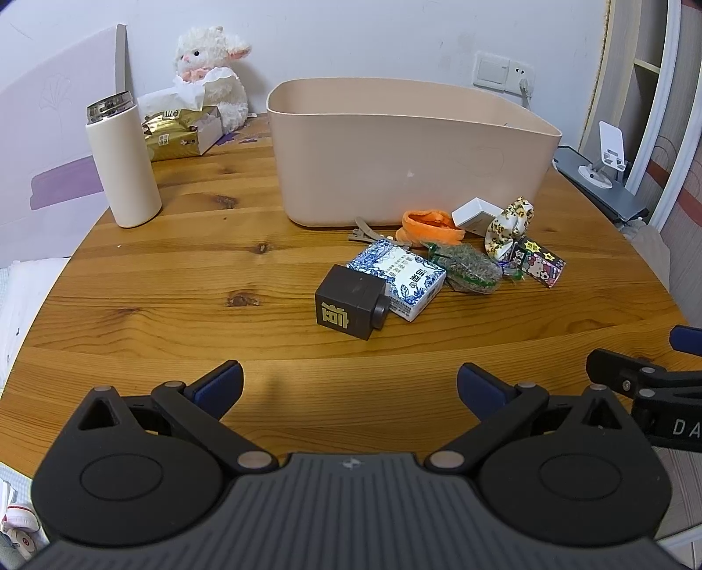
Prompt: Depth estimate for the plush lamb at (211, 79), please. Measure in centimeters.
Response: 44.9 cm, roughly.

Prompt: Depth estimate for the beige bin at (407, 153), please. Measure in centimeters.
Response: 24.7 cm, roughly.

Prompt: Depth estimate for the gold tissue pack at (176, 133), please. Measure in centimeters.
Response: 43.1 cm, roughly.

Prompt: Depth estimate for the point at (294, 243), please. Measure in centimeters.
Response: 29.8 cm, roughly.

Prompt: Depth estimate for the wooden desk at (184, 272), please. Measure in centimeters.
Response: 26.8 cm, roughly.

Prompt: Depth estimate for the cream bottle at (123, 160), please. Measure in centimeters.
Response: 26.3 cm, roughly.

Prompt: Tell me by how much the green packet at (471, 267) is farther from the camera than the dark cube at (351, 302). Measure in centimeters.
Response: 3.5 cm, approximately.

Prompt: Range to the blue-patterned box at (396, 274), in centimeters?
Response: I'd estimate 23.8 cm.

